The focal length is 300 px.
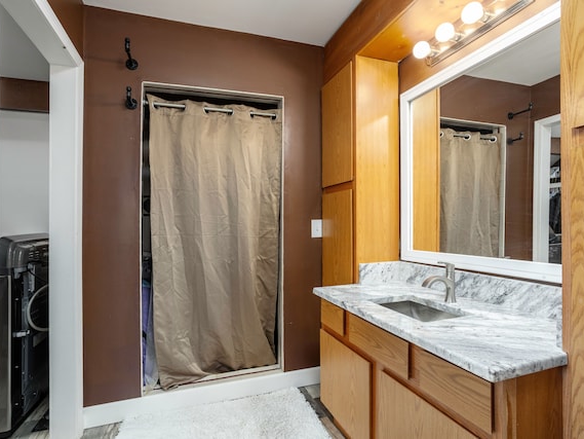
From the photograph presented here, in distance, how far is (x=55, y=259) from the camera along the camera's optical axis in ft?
5.39

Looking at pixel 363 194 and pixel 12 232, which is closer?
pixel 363 194

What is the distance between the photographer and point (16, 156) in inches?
102

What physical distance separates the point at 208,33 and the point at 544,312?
2.41 metres

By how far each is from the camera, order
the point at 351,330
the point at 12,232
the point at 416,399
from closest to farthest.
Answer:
1. the point at 416,399
2. the point at 351,330
3. the point at 12,232

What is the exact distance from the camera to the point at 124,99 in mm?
1879

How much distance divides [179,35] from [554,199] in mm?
2267

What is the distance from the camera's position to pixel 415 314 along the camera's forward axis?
1609mm

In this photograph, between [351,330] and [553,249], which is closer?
[553,249]

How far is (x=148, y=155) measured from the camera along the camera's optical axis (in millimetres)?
2156

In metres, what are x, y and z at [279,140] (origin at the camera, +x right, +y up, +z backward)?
(-0.10, 0.59, -2.25)

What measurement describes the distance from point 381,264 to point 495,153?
0.85 metres

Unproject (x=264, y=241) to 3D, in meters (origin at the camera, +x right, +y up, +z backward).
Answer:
(-0.21, -0.16, -2.25)

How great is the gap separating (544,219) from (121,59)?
2.43 meters

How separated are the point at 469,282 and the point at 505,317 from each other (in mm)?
303

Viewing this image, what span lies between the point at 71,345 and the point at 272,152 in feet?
5.71

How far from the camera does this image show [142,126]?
1.93 m

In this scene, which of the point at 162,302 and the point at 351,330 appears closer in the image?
the point at 351,330

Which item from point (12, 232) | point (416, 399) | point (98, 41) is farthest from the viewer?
point (12, 232)

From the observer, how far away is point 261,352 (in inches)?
87.8

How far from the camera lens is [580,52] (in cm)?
81

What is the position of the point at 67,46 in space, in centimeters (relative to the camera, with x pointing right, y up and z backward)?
(-116, 89, -151)

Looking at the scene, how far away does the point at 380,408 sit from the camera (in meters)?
1.31
